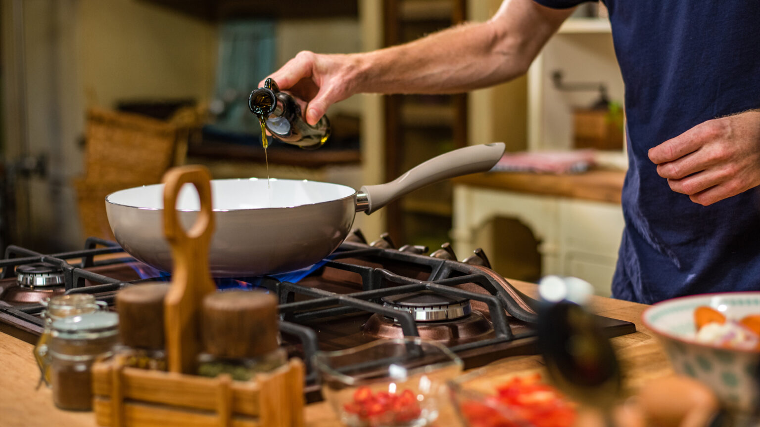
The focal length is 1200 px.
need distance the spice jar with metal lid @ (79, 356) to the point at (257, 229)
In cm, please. 25.8 cm.
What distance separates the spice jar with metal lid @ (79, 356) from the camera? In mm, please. 997 mm.
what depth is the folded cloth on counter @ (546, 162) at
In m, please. 3.076 m.
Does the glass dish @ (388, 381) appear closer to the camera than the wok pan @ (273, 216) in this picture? Yes.
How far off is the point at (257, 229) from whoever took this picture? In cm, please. 119.6 cm.
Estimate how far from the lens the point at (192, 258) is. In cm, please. 96.0 cm.
